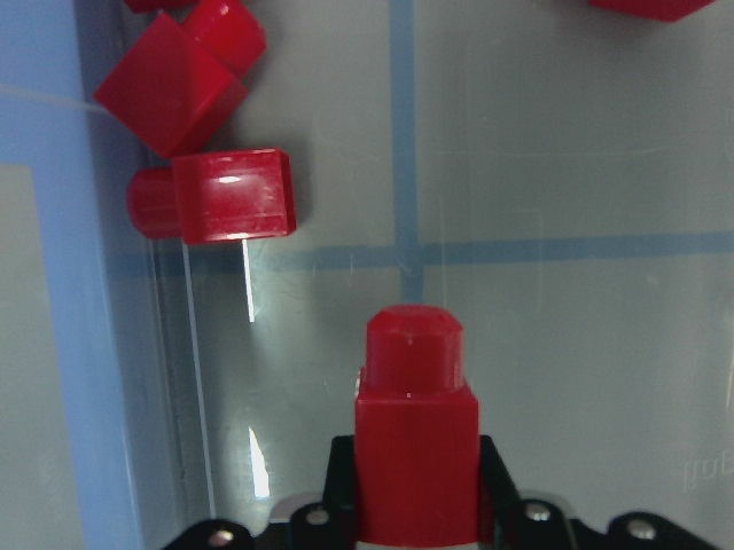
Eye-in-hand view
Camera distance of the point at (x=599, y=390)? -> 24.4 centimeters
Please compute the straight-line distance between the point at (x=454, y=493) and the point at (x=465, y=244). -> 12.2 centimeters
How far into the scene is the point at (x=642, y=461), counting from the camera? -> 25.1 centimeters
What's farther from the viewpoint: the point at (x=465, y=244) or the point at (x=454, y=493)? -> the point at (x=465, y=244)
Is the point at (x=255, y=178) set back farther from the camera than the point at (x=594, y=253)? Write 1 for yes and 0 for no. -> 0
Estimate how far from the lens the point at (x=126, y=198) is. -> 18.9 centimeters
